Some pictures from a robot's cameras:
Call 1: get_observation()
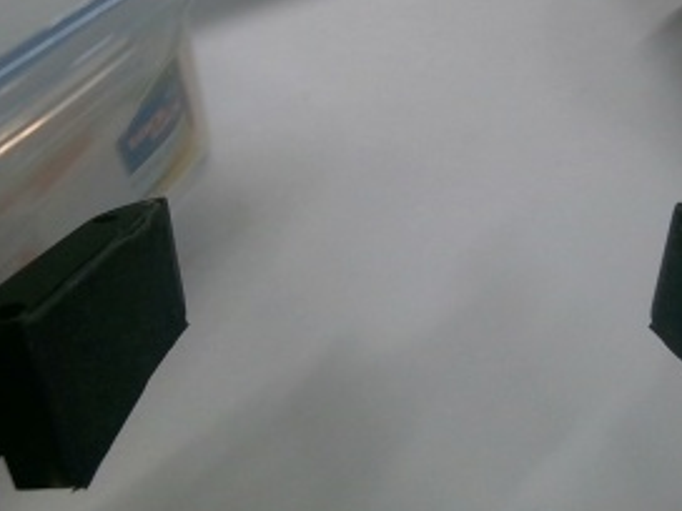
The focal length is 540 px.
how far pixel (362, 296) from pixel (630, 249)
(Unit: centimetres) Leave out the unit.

8.4

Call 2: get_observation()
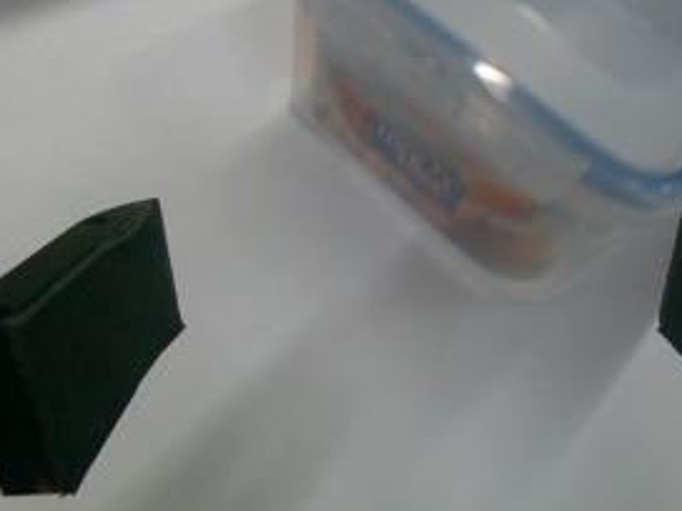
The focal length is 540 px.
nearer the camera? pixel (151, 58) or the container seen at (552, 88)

container seen at (552, 88)

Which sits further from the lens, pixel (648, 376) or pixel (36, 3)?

pixel (36, 3)

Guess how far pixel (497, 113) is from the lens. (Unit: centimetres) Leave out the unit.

11.7

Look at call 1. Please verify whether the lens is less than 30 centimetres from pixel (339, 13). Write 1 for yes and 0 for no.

1

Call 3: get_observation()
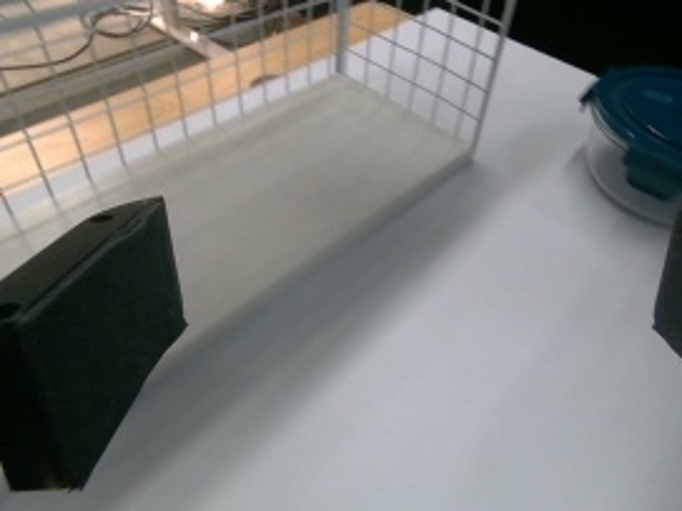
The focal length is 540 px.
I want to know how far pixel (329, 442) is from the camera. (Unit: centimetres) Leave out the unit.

27.1

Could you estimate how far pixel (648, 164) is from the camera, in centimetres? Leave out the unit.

35.3

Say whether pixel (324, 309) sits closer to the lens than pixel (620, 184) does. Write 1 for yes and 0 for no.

1

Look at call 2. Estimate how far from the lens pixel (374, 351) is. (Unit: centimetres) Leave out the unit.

15.0

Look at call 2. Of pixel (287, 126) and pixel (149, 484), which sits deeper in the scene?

pixel (287, 126)

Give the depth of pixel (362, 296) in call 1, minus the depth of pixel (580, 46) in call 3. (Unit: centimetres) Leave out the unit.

-69.6

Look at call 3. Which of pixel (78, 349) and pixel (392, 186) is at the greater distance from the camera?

pixel (392, 186)

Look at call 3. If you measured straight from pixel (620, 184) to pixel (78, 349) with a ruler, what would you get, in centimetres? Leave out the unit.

43.1

